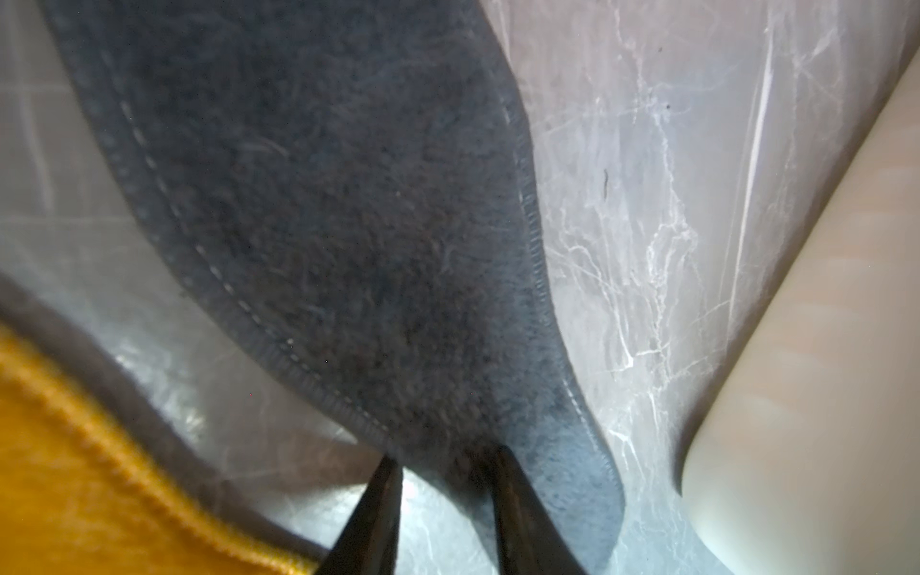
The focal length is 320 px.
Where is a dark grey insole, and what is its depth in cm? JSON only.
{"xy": [348, 224], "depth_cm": 7.7}
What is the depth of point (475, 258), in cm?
9.2
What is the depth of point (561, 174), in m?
0.099
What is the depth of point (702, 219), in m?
0.131
